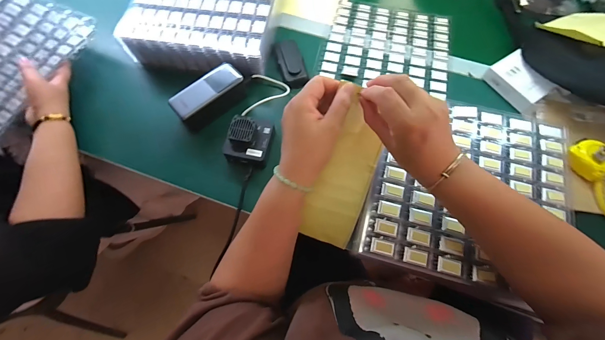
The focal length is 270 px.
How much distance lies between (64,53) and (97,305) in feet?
2.802

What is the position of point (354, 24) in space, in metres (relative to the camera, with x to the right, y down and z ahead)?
(0.110, -0.312, 0.575)

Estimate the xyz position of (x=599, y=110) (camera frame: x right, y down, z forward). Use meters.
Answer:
(0.521, -0.104, 0.472)

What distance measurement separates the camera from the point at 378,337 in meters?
0.272

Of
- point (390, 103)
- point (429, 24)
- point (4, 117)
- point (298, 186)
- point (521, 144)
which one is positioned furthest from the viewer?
point (429, 24)

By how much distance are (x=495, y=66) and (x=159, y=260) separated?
1262 millimetres

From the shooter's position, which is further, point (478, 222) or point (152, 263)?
point (152, 263)

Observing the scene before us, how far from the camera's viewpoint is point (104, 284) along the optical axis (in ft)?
3.136

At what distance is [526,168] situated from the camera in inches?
15.14

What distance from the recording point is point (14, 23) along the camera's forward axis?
0.523 metres

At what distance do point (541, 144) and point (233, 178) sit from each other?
485 millimetres

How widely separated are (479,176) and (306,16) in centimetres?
48.2

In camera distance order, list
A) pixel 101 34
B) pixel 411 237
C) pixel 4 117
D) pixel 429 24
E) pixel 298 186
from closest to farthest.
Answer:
pixel 298 186, pixel 411 237, pixel 4 117, pixel 101 34, pixel 429 24

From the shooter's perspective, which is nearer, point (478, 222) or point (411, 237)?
point (478, 222)

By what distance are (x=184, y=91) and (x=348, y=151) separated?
11.83 inches

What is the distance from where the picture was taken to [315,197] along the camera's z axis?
0.397 metres

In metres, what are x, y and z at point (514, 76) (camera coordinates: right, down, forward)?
(0.384, -0.170, 0.488)

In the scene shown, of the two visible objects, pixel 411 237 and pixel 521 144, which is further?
pixel 521 144

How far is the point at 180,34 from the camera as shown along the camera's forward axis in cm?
47.8

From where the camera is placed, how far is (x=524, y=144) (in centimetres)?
39.7

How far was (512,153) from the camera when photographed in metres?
0.392

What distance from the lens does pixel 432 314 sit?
0.313 meters

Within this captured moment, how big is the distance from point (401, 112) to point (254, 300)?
26.6 cm
